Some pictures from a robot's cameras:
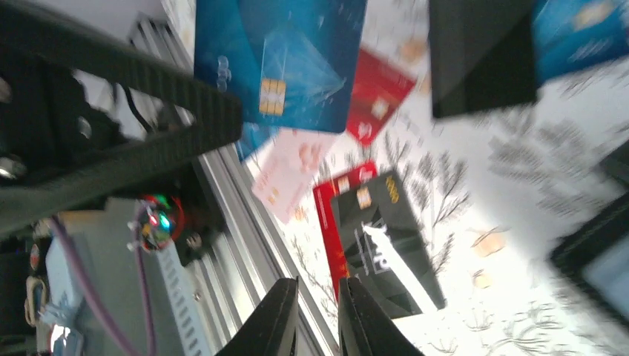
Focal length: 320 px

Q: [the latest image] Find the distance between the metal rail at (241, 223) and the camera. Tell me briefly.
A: Approximately 0.285 m.
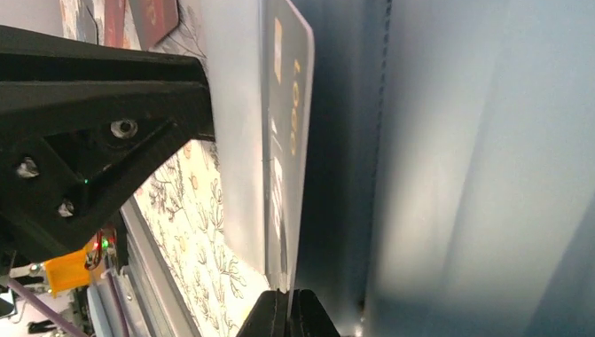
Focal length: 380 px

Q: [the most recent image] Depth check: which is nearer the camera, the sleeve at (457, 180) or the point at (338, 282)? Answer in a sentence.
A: That would be the sleeve at (457, 180).
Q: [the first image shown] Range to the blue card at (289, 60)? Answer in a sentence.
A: I'd estimate 0.105 m.
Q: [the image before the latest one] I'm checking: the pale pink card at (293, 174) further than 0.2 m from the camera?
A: yes
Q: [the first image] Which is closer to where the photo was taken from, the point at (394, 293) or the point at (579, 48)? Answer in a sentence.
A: That's the point at (579, 48).
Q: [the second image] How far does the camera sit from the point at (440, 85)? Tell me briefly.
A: Estimated at 0.070 m.
